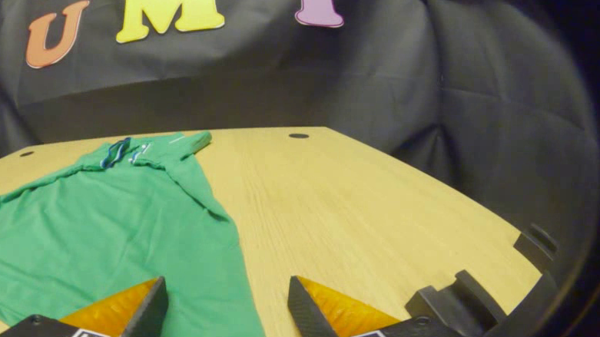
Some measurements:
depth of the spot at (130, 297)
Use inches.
4 in
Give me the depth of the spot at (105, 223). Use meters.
0.21 m
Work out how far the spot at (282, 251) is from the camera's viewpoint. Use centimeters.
22 cm
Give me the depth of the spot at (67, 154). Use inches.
17 in
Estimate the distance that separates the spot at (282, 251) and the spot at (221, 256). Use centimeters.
6 cm
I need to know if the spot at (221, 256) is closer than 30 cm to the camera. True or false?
true
